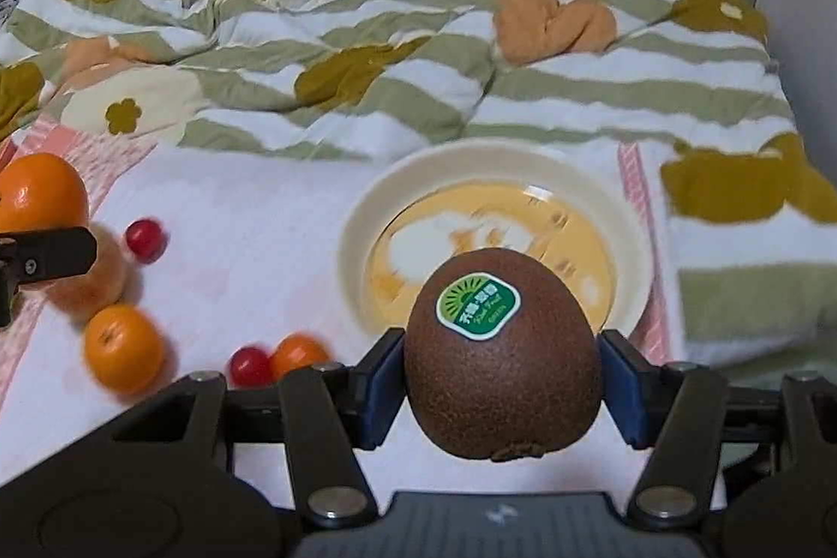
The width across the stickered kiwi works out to 0.04 metres.
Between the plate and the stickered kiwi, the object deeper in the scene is the plate.
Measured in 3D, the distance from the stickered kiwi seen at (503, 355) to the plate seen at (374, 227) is 0.28 metres.
